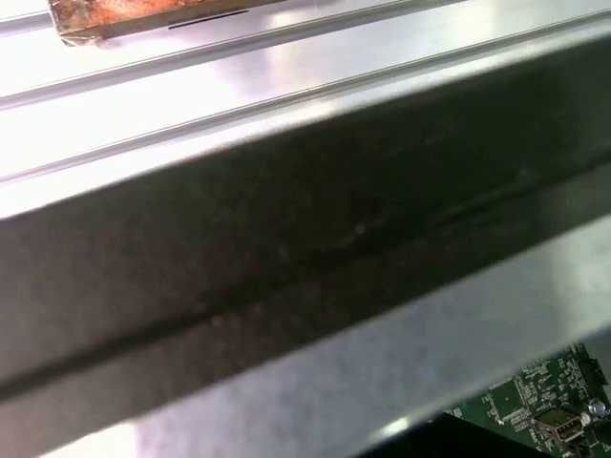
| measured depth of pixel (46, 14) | 19.1 cm. |
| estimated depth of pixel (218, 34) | 20.7 cm. |
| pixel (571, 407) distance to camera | 17.9 cm. |
